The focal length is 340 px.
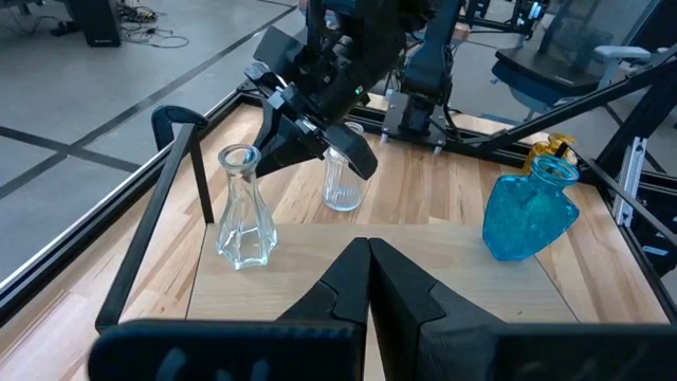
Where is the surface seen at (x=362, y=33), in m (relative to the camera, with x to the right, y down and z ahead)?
(0.019, -0.138, 0.295)

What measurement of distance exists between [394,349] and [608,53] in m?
2.285

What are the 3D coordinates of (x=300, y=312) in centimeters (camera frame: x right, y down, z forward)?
(-0.7, 2.1, 6.0)

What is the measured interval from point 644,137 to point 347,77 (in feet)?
1.874

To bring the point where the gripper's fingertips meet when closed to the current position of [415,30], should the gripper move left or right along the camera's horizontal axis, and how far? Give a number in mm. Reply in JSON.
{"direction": "right", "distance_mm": 67}

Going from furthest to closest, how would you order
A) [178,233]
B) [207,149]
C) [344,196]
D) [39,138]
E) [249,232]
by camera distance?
[39,138], [207,149], [344,196], [178,233], [249,232]

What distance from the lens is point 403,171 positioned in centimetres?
61.5

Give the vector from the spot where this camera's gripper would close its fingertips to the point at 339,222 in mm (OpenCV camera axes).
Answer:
(-13, 24, 392)

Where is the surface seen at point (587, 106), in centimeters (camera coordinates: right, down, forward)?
(41.8, -14.7, 57.4)

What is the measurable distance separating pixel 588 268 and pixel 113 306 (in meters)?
0.571

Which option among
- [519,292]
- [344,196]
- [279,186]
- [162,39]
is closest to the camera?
[519,292]

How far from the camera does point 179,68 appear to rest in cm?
284.3

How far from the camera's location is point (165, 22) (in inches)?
141.36

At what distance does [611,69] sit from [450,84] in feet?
5.954

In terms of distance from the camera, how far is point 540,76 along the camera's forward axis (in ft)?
6.581

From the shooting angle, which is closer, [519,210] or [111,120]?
[519,210]

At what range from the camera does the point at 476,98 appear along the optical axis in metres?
2.719

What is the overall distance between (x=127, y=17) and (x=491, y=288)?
4342 mm

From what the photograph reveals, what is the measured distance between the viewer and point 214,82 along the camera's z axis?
8.951 feet

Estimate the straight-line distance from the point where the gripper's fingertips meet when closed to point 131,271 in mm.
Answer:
160

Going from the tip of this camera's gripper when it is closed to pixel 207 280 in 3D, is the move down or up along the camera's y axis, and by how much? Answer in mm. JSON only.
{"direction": "down", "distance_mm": 71}

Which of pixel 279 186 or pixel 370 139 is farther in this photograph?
pixel 370 139

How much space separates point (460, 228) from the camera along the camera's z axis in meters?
0.454

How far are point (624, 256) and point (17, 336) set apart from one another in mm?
768

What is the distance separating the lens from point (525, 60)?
213.6 centimetres

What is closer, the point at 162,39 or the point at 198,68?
the point at 198,68

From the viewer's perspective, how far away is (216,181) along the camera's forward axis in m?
0.534
